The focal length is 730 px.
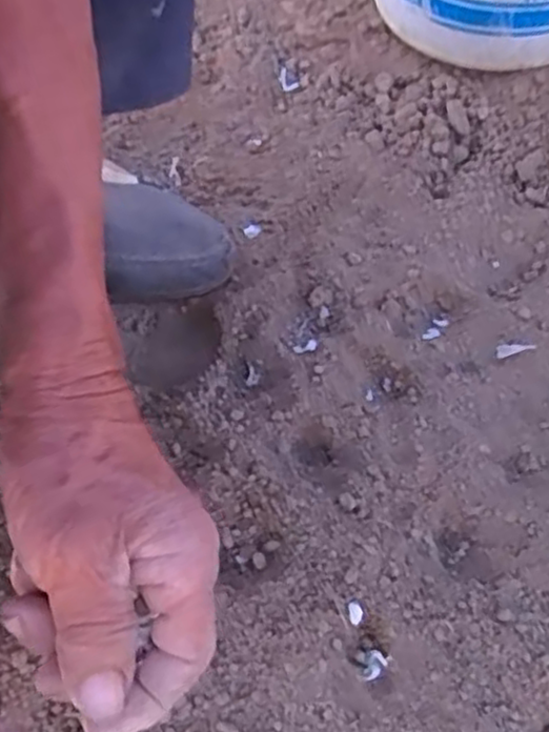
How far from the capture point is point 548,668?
14.53 inches

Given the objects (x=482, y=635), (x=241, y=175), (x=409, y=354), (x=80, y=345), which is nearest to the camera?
(x=80, y=345)

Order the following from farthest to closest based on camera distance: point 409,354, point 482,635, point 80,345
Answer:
point 409,354 > point 482,635 > point 80,345

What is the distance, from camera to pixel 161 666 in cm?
26.9

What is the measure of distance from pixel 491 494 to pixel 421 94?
15.03 inches

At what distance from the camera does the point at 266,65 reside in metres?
0.700

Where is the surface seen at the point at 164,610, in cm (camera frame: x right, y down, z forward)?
(-4.0, 9.0, 26.8)

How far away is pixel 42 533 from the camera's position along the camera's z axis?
25.1 centimetres

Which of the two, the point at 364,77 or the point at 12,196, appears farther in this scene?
the point at 364,77

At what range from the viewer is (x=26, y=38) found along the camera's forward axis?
0.275 m

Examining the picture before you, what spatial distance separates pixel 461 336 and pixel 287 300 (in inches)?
5.12

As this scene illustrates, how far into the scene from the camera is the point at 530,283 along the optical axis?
571 mm

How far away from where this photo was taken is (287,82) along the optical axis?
0.699 metres

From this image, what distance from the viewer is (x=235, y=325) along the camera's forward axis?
1.713 ft

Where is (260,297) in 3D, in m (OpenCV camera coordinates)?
(-0.010, -0.050, 0.539)

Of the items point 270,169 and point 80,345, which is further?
point 270,169

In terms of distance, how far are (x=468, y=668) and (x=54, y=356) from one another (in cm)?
26.2

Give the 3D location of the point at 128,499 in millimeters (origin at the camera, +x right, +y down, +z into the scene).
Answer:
(-52, 48, 262)

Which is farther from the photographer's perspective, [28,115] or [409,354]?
[409,354]

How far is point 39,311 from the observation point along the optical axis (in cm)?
27.5

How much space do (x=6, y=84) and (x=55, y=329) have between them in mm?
89

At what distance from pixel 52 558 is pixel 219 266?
0.319 metres

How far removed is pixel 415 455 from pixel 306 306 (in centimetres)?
14.5
